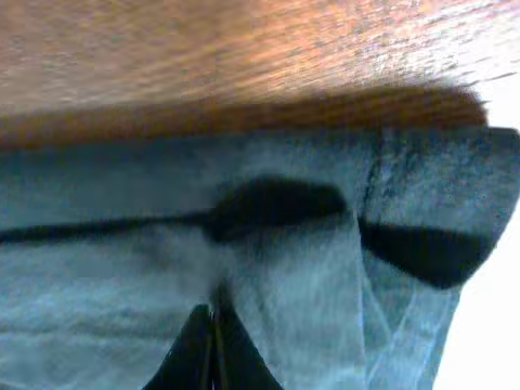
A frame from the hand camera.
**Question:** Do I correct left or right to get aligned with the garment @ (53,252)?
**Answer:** Left

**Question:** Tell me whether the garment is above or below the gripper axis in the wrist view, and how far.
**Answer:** Up 0.007m

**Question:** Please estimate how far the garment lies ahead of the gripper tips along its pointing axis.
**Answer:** 0.022m

